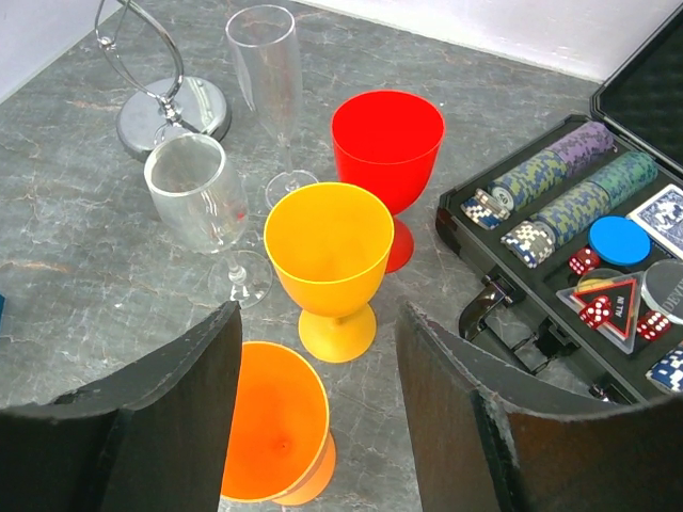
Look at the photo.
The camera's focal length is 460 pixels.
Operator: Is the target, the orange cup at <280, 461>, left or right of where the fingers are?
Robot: left
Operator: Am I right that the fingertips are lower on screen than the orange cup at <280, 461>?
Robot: No.
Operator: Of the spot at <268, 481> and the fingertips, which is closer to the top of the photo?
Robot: The fingertips.
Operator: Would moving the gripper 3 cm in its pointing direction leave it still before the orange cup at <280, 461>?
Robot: No.
